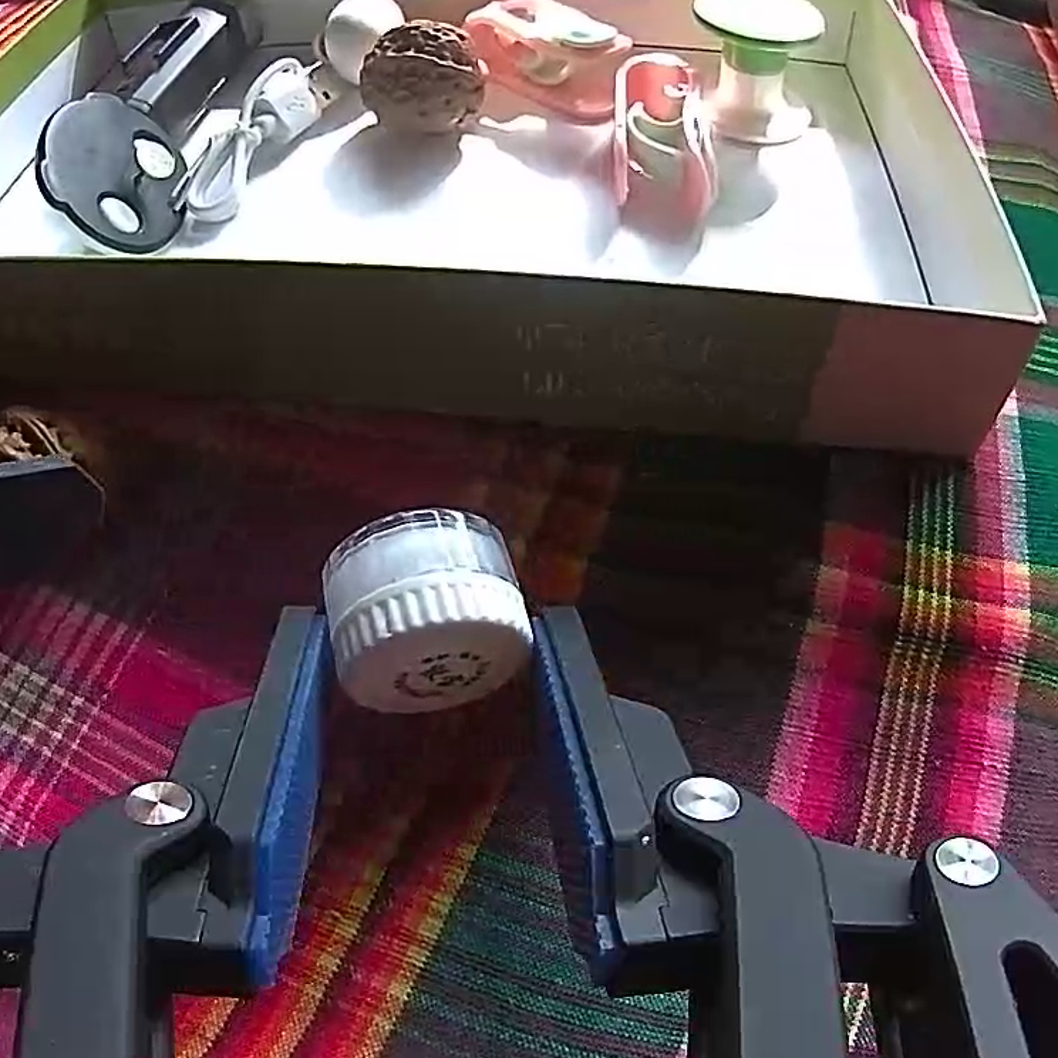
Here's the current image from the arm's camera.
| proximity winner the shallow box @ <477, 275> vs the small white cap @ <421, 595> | small white cap |
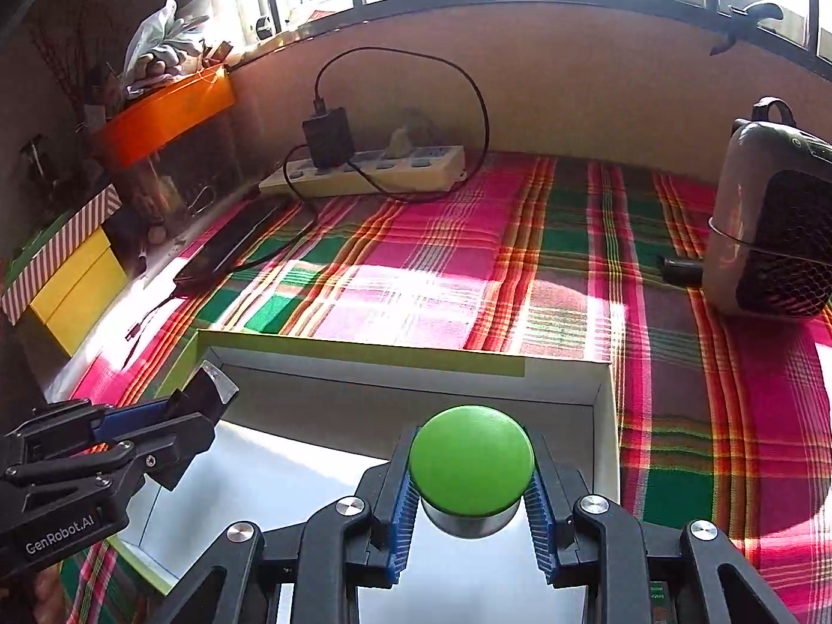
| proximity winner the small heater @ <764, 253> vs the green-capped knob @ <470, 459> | green-capped knob |
